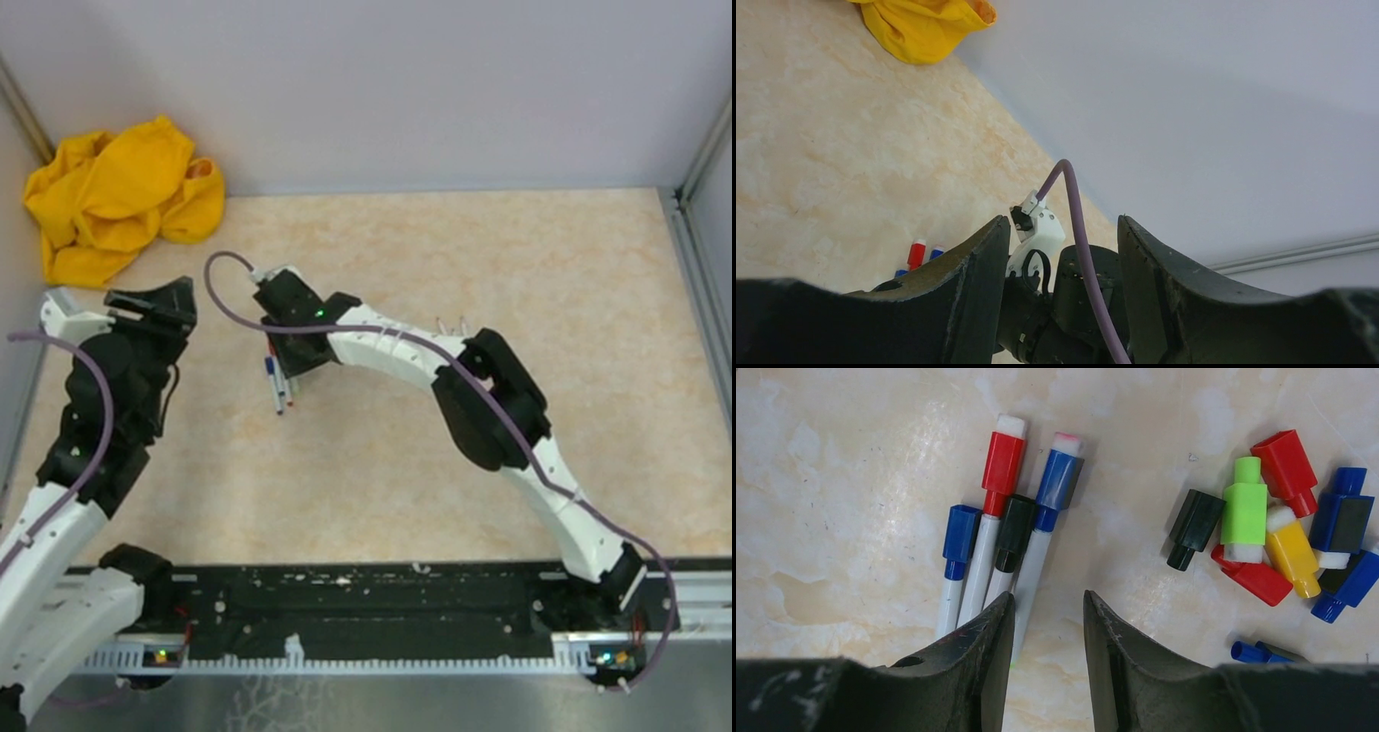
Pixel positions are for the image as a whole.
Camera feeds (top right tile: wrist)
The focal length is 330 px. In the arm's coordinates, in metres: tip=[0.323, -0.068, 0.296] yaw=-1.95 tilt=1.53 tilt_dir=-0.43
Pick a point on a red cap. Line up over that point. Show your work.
Red cap: pixel (917, 254)
Spot straight below the gripper: (806, 317)
Offset right in the image ~ 0.076 m
Offset up in the image ~ 0.085 m
Image right, in the arm's axes = (cos(yaw), sin(yaw)) = (cos(-1.95), sin(-1.95)) = (-0.370, -0.929)
Image up, in the arm's axes = (-sin(yaw), cos(yaw)) = (0.929, -0.370)
Move = offset right * image right + offset up * image up = 0.076 * (-0.370, -0.929) + 0.085 * (0.929, -0.370) = (0.051, -0.102) m
New position = tip + move = (0.323, -0.068) + (0.051, -0.102) = (0.374, -0.170) m
Distance to move = sqrt(0.051**2 + (-0.102)**2) = 0.114 m
Lined up before the move (within 0.02 m)? 0.114 >= 0.02, so no
